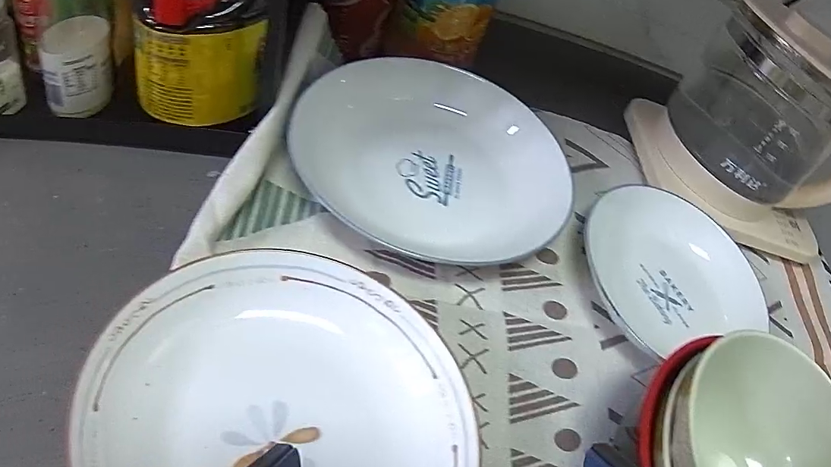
The width of the large white plate at (435, 163) is 19.6 centimeters.
The large white plate at (435, 163) lies at roughly 40.1 centimeters from the camera.
From the lens, the spice jar at (72, 43) is about 28.2 centimeters away.
